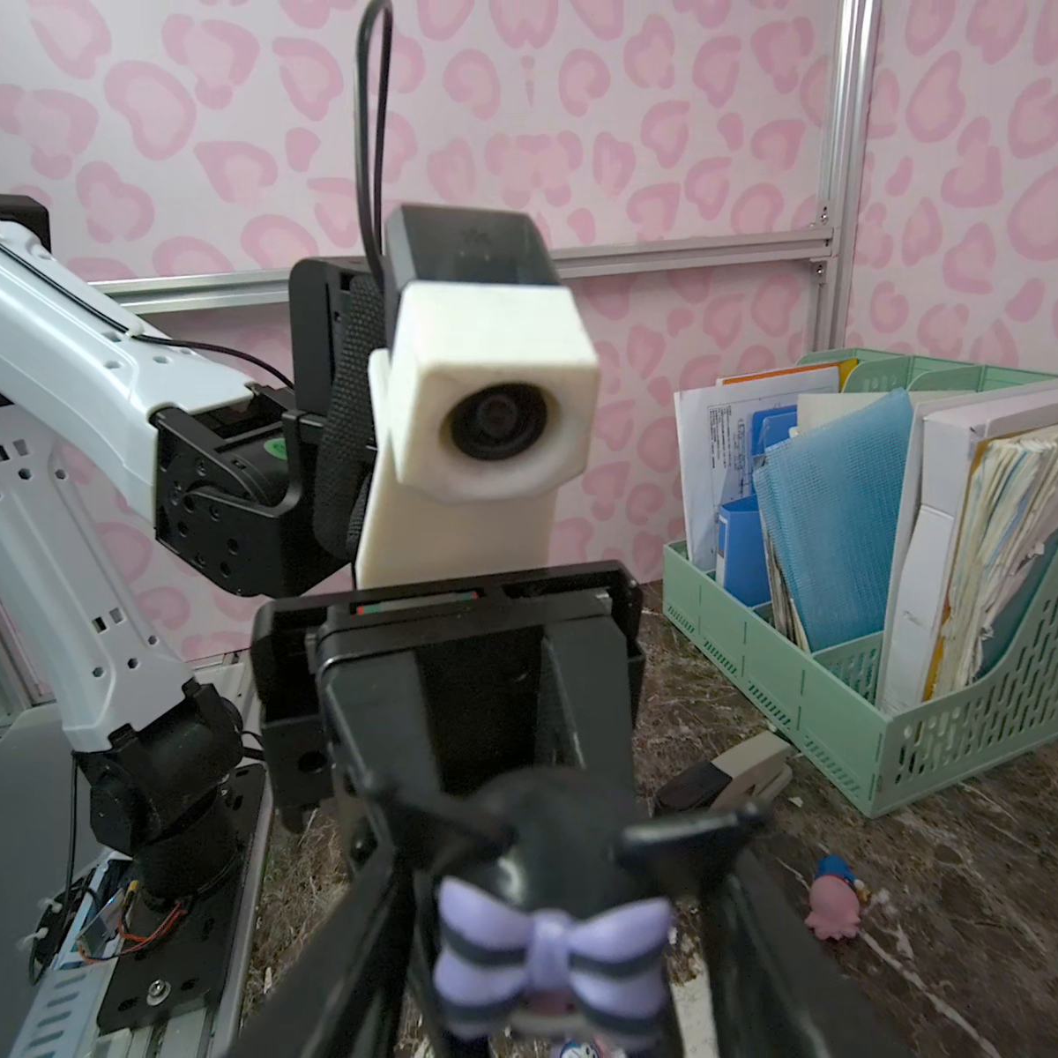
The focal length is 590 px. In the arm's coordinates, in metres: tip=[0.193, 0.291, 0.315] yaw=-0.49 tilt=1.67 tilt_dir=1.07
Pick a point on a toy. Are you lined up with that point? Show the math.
Toy: at (555, 915)
Going straight down, the gripper lands at: (559, 868)
Error right in the picture ≈ 0.000 m
Error up in the picture ≈ -0.017 m
Picture right, in the arm's axes = (cos(yaw), sin(yaw)) = (cos(-0.49), sin(-0.49)) = (0.882, -0.471)
Picture up, in the arm's axes = (-sin(yaw), cos(yaw)) = (0.471, 0.882)
Move = error right * picture right + error up * picture up = 0.000 * (0.882, -0.471) + (-0.017) * (0.471, 0.882) = (-0.008, -0.015) m
Goal = tip + move = (0.193, 0.291) + (-0.008, -0.015) = (0.185, 0.276) m
Length of the move = sqrt((-0.008)^2 + (-0.015)^2) = 0.017 m
Lined up (within 0.02 m)? 0.017 < 0.02, so yes
